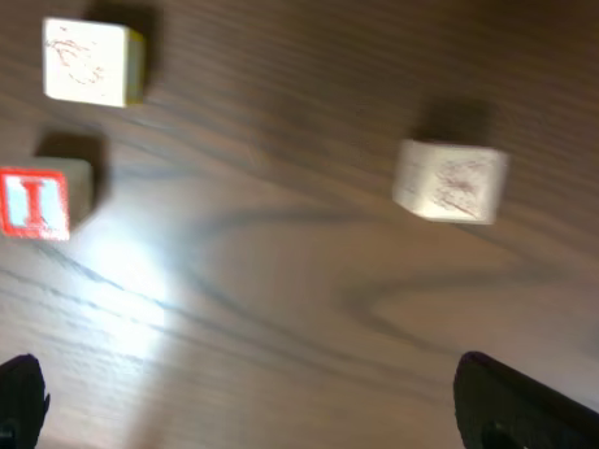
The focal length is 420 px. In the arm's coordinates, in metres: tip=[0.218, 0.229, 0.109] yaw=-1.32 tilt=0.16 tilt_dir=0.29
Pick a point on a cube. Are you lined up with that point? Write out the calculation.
Cube: at (43, 188)
Where the gripper would land: (245, 236)
Error right in the image ≈ -0.084 m
Error up in the image ≈ 0.029 m
Image right, in the arm's axes = (cos(yaw), sin(yaw)) = (cos(-1.32), sin(-1.32)) = (0.248, -0.969)
Image up, in the arm's axes = (-sin(yaw), cos(yaw)) = (0.969, 0.248)
Move = error right * image right + error up * image up = -0.084 * (0.248, -0.969) + 0.029 * (0.969, 0.248) = (0.007, 0.089) m
Target = tip + move = (0.218, 0.229) + (0.007, 0.089) = (0.225, 0.318) m
Length of the move = sqrt(0.007^2 + 0.089^2) = 0.089 m
Lined up (within 0.02 m)? 0.089 >= 0.02, so no
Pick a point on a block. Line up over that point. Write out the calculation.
Block: at (450, 174)
Where the gripper would land: (245, 236)
Error right in the image ≈ 0.085 m
Error up in the image ≈ 0.036 m
Image right, in the arm's axes = (cos(yaw), sin(yaw)) = (cos(-1.32), sin(-1.32)) = (0.248, -0.969)
Image up, in the arm's axes = (-sin(yaw), cos(yaw)) = (0.969, 0.248)
Move = error right * image right + error up * image up = 0.085 * (0.248, -0.969) + 0.036 * (0.969, 0.248) = (0.056, -0.073) m
Target = tip + move = (0.218, 0.229) + (0.056, -0.073) = (0.274, 0.156) m
Length of the move = sqrt(0.056^2 + (-0.073)^2) = 0.092 m
Lined up before the move (within 0.02 m)? 0.092 >= 0.02, so no
